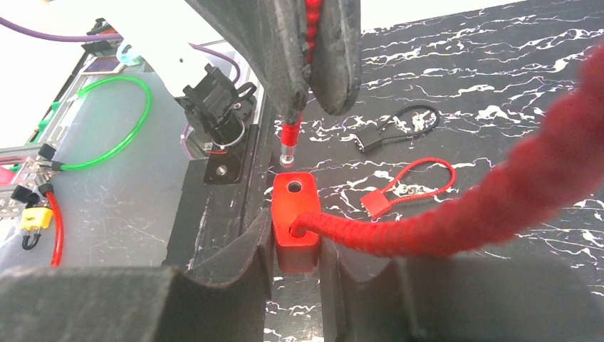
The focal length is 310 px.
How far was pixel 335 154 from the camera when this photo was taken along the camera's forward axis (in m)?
0.501

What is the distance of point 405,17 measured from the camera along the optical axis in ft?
2.071

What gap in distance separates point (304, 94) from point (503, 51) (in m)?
0.597

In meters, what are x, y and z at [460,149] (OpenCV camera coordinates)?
(0.231, -0.036, 0.449)

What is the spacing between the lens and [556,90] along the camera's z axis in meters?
0.457

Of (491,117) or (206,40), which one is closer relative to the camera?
(491,117)

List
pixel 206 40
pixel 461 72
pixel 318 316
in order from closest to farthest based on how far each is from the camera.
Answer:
pixel 318 316 → pixel 461 72 → pixel 206 40

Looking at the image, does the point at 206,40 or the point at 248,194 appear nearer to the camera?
the point at 248,194

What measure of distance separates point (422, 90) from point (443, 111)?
0.058m

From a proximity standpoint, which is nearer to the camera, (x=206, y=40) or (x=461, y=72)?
(x=461, y=72)

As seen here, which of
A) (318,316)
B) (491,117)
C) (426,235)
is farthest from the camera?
(491,117)

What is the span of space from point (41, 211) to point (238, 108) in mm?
422

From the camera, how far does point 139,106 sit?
707 mm

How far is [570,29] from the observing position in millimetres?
507

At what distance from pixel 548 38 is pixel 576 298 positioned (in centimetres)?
65.7

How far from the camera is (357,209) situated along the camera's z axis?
1.454ft

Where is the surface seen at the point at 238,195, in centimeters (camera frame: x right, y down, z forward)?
(-10.6, 3.5, 51.2)

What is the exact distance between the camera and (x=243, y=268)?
79mm

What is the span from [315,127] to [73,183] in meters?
0.515

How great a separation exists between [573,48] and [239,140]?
568 millimetres

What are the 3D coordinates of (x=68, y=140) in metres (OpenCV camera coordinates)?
(-0.547, -0.078, 0.713)

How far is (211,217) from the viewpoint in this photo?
50.2 centimetres

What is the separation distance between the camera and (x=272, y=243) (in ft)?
0.383
